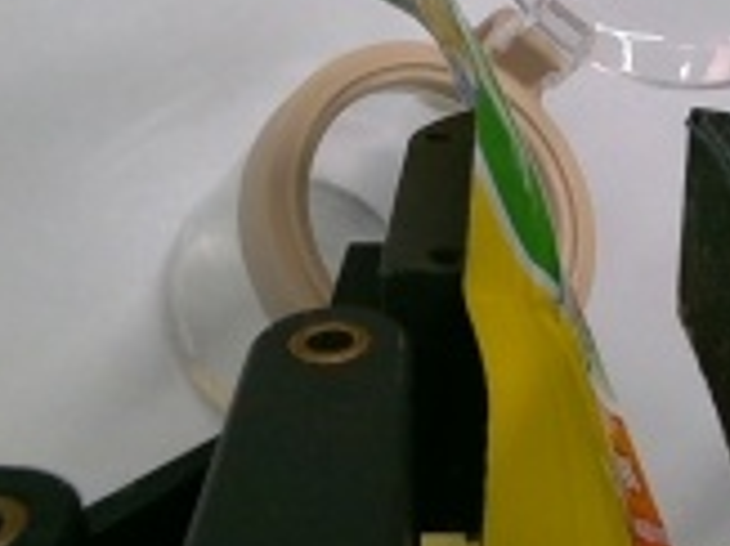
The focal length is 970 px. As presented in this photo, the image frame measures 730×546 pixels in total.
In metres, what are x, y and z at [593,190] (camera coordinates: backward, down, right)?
(-0.342, -0.030, 0.083)

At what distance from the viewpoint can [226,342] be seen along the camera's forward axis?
0.279 metres

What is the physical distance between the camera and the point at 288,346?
0.075 m

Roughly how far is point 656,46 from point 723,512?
0.192 m

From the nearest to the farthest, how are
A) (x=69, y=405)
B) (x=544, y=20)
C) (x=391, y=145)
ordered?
(x=544, y=20) < (x=69, y=405) < (x=391, y=145)

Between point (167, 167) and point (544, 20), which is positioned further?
point (167, 167)

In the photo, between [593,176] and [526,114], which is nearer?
[526,114]

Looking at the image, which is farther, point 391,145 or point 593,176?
point 593,176

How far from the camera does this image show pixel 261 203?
0.646ft

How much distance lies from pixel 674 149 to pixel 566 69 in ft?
0.514

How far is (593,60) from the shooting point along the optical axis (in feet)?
0.705

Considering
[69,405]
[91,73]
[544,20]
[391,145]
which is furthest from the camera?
[391,145]

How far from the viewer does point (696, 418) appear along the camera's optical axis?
33.6 centimetres

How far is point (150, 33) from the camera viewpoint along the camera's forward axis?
0.954 feet

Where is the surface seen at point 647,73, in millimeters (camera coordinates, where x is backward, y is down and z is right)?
(-209, -45, 63)

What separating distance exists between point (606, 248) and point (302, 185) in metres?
0.172

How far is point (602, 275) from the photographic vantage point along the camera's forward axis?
335 millimetres

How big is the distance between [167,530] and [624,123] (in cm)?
31.1

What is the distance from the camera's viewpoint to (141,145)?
282 mm

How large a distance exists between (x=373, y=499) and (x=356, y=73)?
0.157m

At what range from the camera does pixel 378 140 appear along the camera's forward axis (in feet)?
1.022

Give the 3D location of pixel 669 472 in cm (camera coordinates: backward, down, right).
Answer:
(-32.7, 6.8, 10.4)
